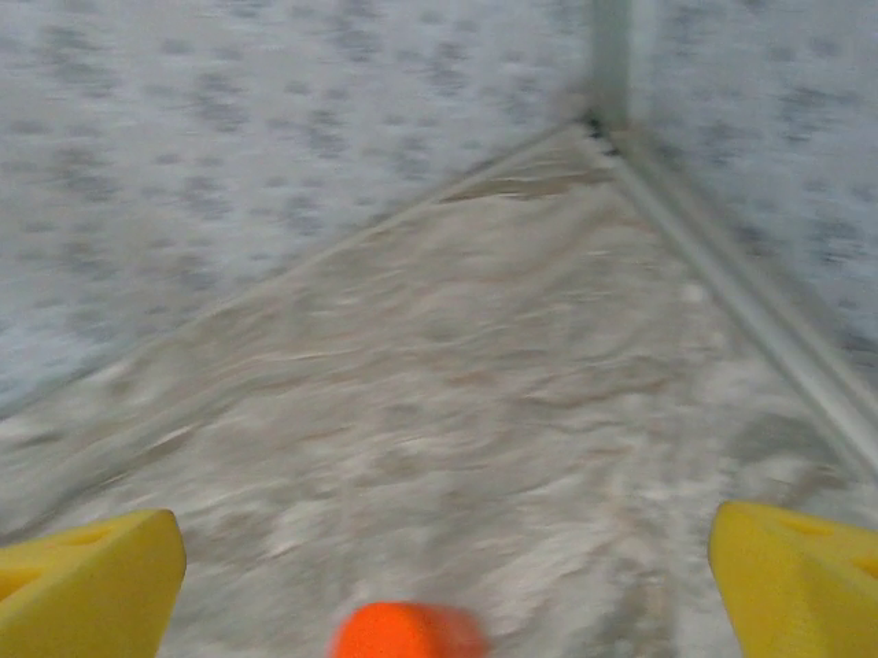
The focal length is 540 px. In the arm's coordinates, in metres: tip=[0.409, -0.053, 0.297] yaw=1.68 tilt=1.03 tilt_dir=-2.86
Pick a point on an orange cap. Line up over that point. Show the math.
Orange cap: pixel (391, 629)
Where the gripper would land: (578, 621)
Offset right in the picture ≈ -0.075 m
Offset up in the picture ≈ -0.007 m
Picture right, in the arm's axes = (cos(yaw), sin(yaw)) = (cos(1.68), sin(1.68)) = (-0.109, 0.994)
Picture up, in the arm's axes = (-sin(yaw), cos(yaw)) = (-0.994, -0.109)
Move = offset right * picture right + offset up * picture up = -0.075 * (-0.109, 0.994) + (-0.007) * (-0.994, -0.109) = (0.015, -0.074) m
Target = tip + move = (0.409, -0.053) + (0.015, -0.074) = (0.424, -0.127) m
Distance to move = sqrt(0.015^2 + (-0.074)^2) = 0.076 m
Lined up before moving (within 0.02 m)? 0.076 >= 0.02, so no
